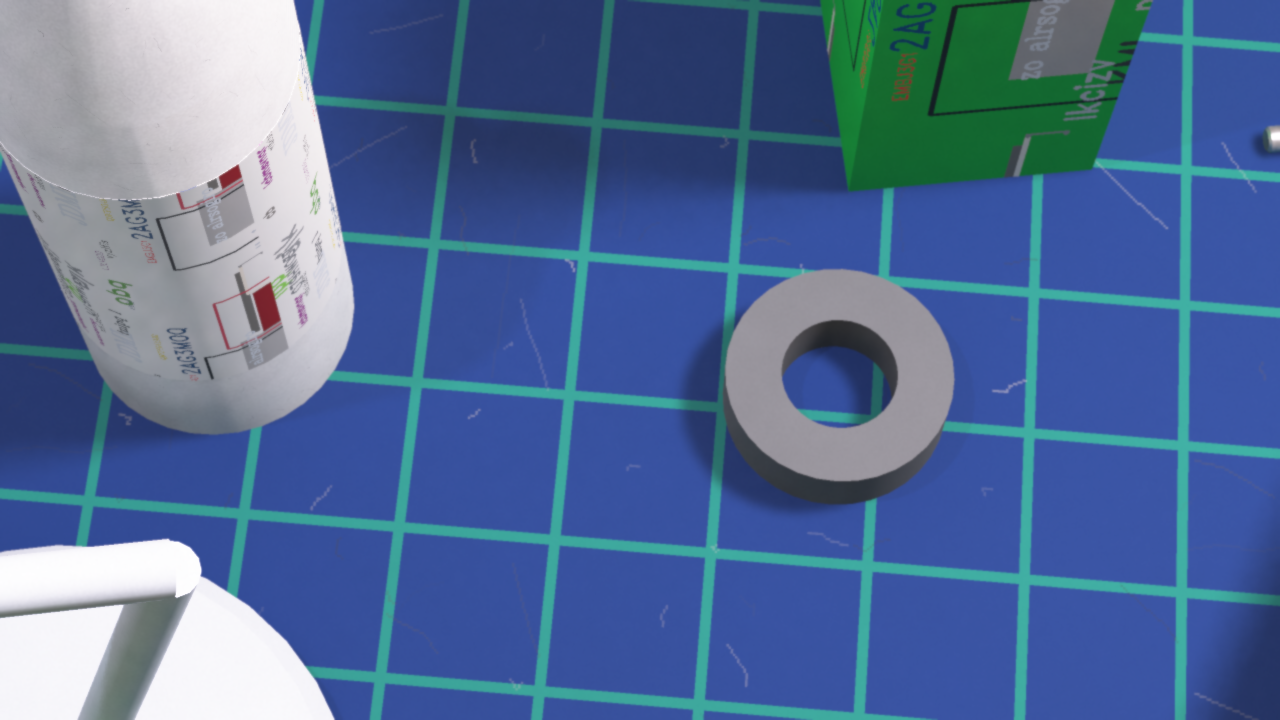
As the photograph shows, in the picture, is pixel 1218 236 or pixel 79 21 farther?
pixel 1218 236

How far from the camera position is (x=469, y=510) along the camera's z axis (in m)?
0.771

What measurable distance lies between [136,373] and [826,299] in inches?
7.44

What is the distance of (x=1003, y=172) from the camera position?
0.807 metres

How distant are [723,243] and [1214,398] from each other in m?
0.145

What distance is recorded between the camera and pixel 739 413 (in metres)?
0.762

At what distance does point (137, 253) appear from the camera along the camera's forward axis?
2.189 feet

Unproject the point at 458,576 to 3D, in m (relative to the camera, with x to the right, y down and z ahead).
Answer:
(-0.049, 0.059, 0.763)

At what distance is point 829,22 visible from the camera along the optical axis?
0.816 m

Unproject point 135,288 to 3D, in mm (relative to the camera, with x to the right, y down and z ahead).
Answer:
(-124, -18, 687)

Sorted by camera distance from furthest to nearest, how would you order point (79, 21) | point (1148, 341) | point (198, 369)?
1. point (1148, 341)
2. point (198, 369)
3. point (79, 21)

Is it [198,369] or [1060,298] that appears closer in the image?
[198,369]

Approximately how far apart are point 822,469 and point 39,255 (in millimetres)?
232

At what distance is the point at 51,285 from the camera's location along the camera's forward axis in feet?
2.609

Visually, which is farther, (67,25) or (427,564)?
(427,564)

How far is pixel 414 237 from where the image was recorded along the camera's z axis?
0.802m

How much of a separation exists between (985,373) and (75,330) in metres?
0.257

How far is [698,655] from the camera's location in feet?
2.479

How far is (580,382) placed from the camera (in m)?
0.786

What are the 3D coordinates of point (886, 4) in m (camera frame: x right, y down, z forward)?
(0.062, -0.090, 0.709)

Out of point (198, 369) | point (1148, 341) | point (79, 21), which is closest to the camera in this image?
point (79, 21)

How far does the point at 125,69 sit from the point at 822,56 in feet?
0.929

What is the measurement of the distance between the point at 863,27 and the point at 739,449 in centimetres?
12.2
